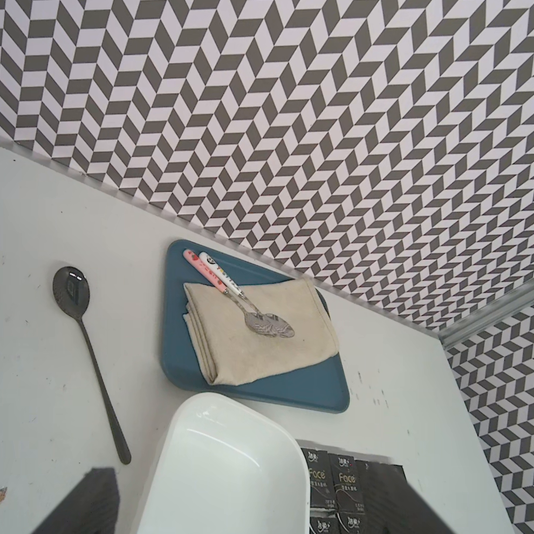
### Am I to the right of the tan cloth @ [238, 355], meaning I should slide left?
Nope.

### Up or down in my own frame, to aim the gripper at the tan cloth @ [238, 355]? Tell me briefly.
Shift down.

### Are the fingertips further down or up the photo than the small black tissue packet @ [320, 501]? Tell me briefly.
In the photo, the fingertips appear further up.

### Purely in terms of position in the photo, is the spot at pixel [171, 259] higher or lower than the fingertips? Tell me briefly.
In the photo, the spot at pixel [171, 259] appears higher than the fingertips.

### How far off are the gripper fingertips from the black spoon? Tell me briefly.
Approximately 0.368 m.

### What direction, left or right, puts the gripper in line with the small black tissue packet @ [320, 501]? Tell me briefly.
Right!

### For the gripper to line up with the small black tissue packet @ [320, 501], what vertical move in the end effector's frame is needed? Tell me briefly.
Go 0.341 m down.

